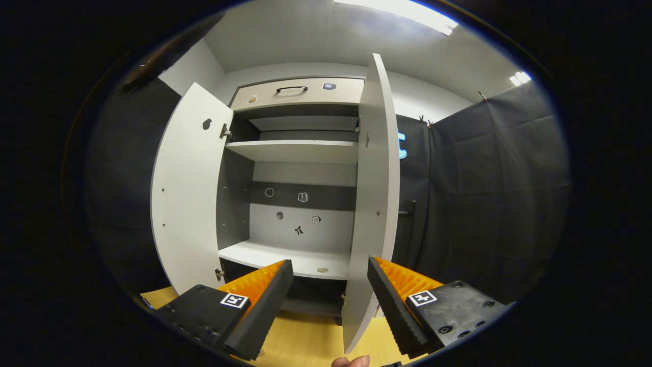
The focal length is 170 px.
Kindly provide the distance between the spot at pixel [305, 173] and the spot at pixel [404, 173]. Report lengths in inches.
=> 28.3 in
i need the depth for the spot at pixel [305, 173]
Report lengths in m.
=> 0.755 m
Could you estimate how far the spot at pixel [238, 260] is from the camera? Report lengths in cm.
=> 44.8 cm
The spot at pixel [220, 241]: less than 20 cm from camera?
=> no
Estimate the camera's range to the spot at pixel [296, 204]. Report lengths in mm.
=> 745 mm
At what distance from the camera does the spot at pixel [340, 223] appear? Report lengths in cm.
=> 72.9 cm
